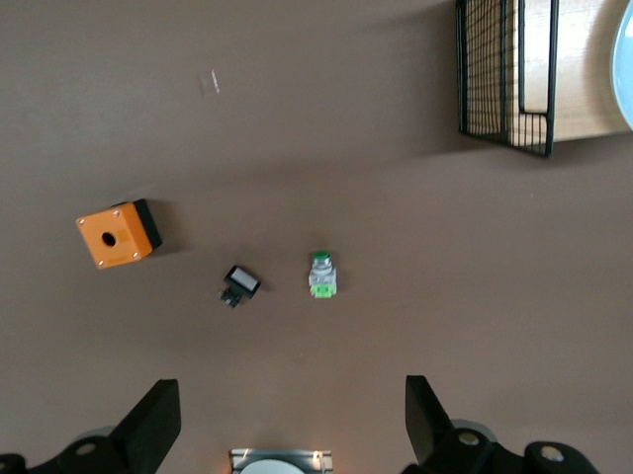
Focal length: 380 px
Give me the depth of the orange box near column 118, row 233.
Approximately 20.8 inches
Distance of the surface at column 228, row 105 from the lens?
Approximately 20.2 inches
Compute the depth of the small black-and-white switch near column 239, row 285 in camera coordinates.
Approximately 22.5 inches
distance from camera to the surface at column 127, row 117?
Approximately 21.0 inches
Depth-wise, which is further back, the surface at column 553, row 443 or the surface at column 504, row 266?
The surface at column 504, row 266
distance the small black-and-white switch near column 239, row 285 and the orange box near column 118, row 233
Approximately 7.2 inches
